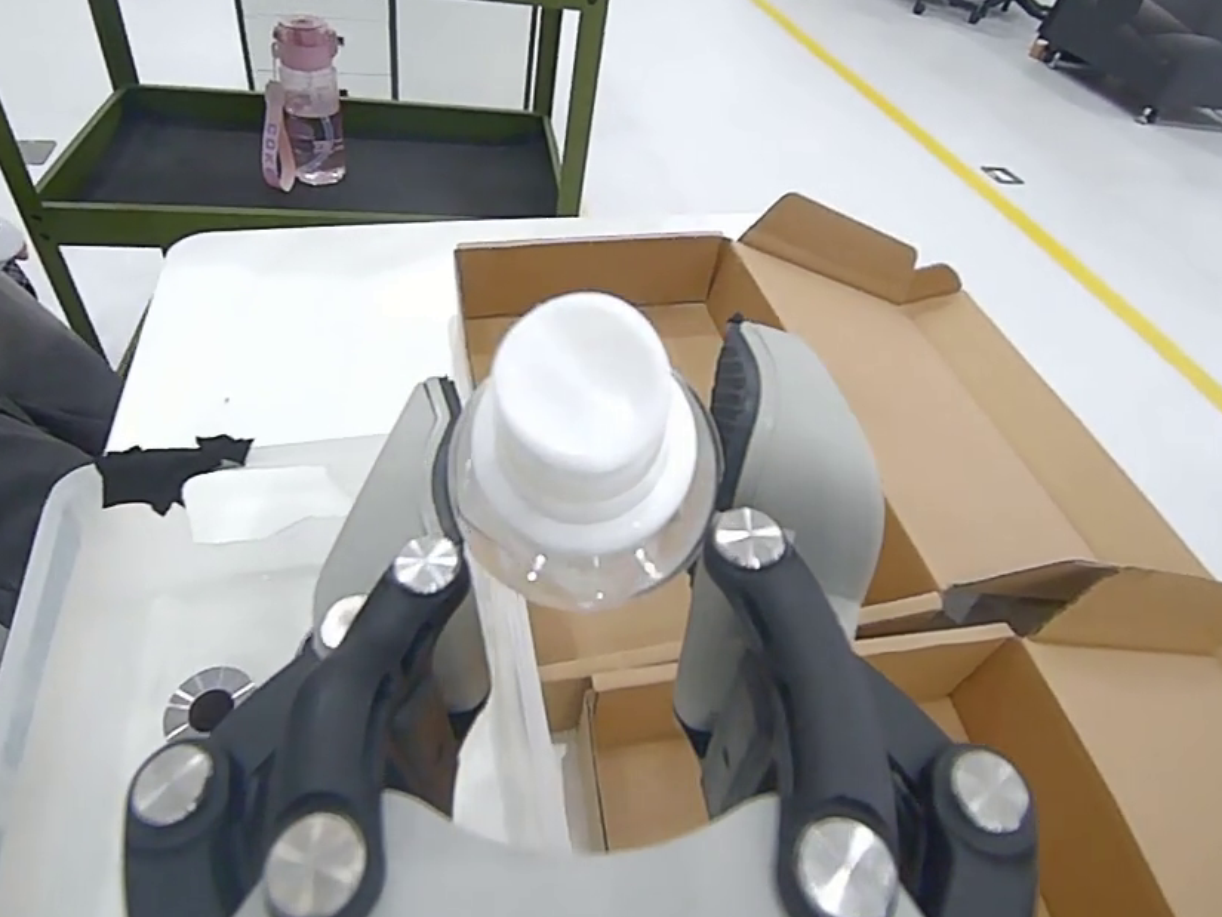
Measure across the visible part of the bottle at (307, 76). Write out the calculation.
True span ~ 22.1 cm
Edge pixels: (305, 16), (313, 185)
Span in the image = sqrt((313 - 305)**2 + (185 - 16)**2) = 169 px
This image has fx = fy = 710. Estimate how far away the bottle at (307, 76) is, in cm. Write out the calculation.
Distance = focal length * true span / span in the image = 710 * 22.1 / 169 = 92.8 cm
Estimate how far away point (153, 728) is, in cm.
32.8
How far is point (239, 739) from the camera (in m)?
0.075
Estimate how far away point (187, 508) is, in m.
0.337
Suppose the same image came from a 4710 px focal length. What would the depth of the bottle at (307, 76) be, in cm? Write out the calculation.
Distance = focal length * true span / span in the image = 4710 * 22.1 / 169 = 615.9 cm
